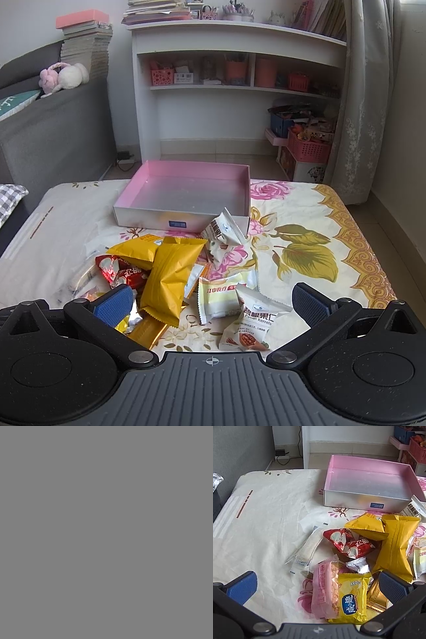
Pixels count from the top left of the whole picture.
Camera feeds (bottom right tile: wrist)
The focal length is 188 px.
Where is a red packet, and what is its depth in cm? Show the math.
Pixel: (348, 542)
Opposite edges: (323, 532), (368, 553)
Size in the image = √((368 − 323)² + (553 − 532)²) = 50 px
True size ≈ 9.1 cm
Depth = focal length × true size ÷ size in the image = 188 × 9.1 ÷ 50 = 34.2 cm
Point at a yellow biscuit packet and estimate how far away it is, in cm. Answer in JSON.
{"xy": [353, 599], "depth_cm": 26.6}
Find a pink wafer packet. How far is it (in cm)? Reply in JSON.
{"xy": [325, 590], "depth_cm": 27.4}
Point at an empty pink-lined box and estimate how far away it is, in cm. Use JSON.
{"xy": [369, 483], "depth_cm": 51.2}
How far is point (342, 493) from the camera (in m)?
0.412
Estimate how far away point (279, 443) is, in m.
1.255
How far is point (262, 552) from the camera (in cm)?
35.6
